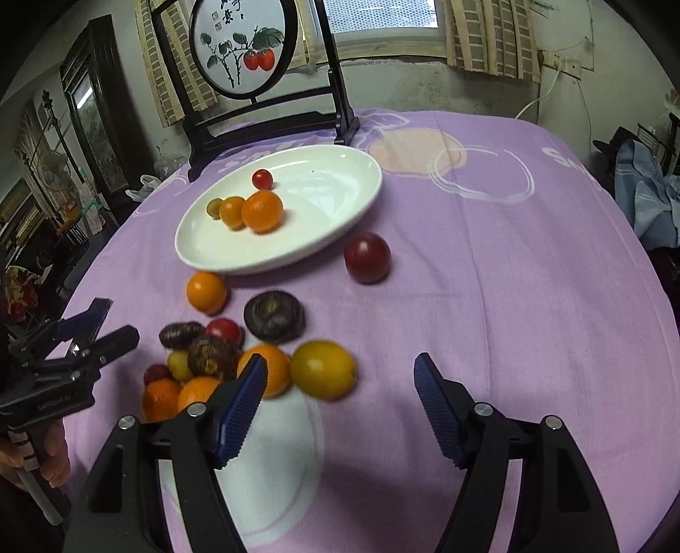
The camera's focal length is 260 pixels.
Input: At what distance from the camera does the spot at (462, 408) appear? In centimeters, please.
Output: approximately 7.6 cm
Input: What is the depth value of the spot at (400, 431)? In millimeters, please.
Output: approximately 140 mm
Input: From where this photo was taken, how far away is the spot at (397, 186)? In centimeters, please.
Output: approximately 29.5 cm
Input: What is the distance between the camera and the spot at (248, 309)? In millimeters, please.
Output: approximately 192 mm
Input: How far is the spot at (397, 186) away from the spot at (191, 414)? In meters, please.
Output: approximately 0.305 m
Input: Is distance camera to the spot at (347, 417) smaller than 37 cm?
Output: yes
